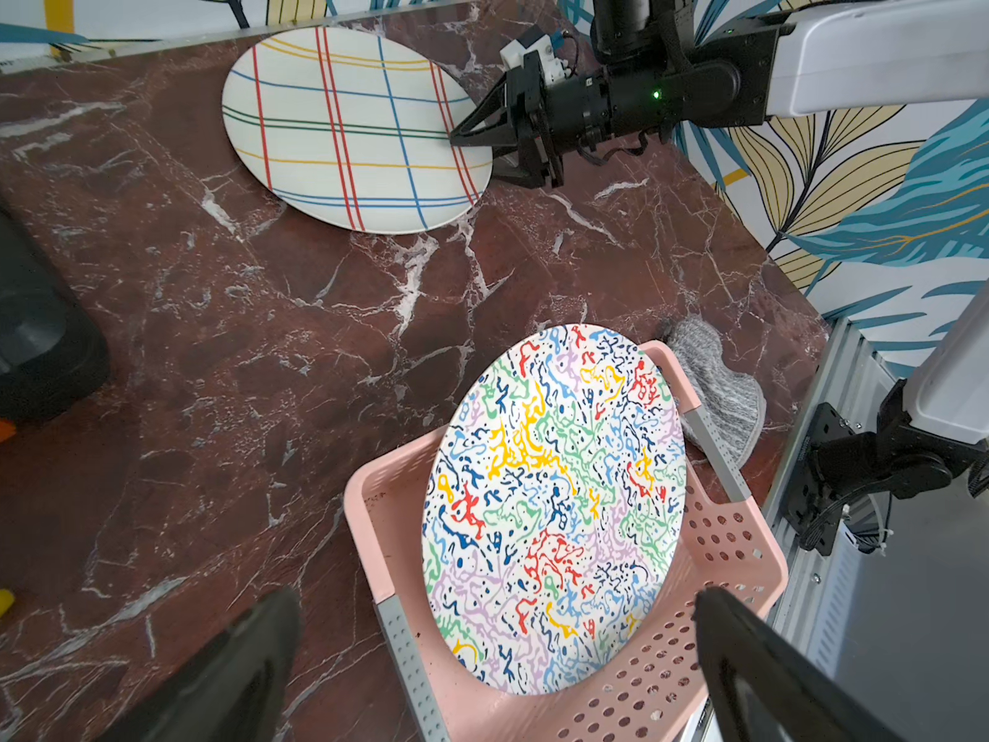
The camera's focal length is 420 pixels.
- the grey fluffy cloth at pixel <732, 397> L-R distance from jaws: right: 25.5 centimetres
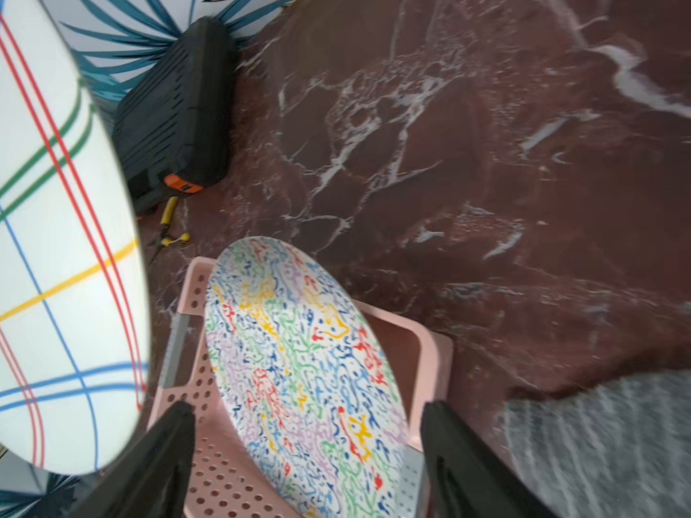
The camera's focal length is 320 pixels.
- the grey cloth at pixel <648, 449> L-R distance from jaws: right: 17.1 centimetres
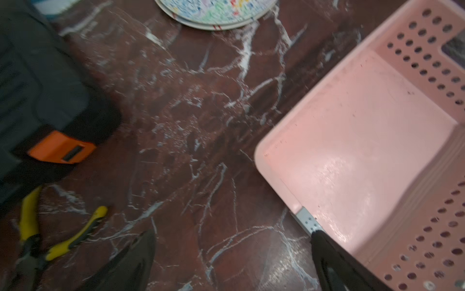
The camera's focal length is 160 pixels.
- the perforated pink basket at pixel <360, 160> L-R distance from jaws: right: 18.4 centimetres
